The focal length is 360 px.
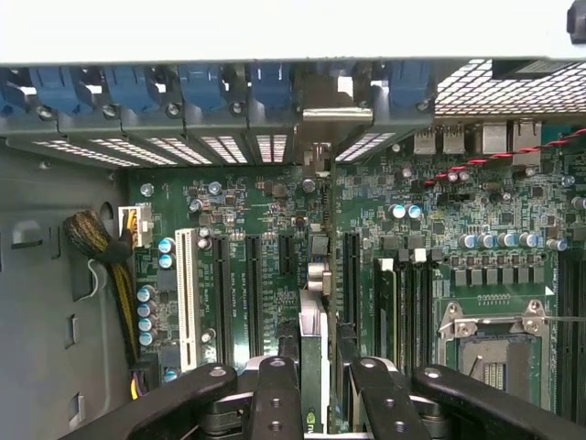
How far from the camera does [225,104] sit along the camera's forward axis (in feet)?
0.368

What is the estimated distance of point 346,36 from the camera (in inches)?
2.98

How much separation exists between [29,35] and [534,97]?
0.617 ft

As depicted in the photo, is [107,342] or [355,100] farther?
[107,342]

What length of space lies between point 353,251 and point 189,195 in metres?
0.107

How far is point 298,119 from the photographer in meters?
0.117

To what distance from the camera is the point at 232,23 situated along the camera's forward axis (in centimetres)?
7.4

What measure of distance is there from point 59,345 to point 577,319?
277 millimetres

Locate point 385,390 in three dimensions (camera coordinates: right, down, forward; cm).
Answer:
(2.3, 4.1, 8.8)

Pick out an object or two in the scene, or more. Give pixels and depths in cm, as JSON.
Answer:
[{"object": "gpu", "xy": [313, 345], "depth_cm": 12.9}, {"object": "motherboard", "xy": [439, 239], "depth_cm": 23.1}]

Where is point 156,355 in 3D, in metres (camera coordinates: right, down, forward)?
(-0.084, 0.081, 0.222)

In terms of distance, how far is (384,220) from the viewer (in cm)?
22.8

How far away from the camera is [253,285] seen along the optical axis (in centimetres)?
22.5

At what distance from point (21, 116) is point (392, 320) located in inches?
7.87

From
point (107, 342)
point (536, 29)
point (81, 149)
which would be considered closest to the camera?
point (536, 29)

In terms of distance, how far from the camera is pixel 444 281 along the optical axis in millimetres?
232

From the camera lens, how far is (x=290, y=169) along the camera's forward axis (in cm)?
22.5

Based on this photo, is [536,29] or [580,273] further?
[580,273]
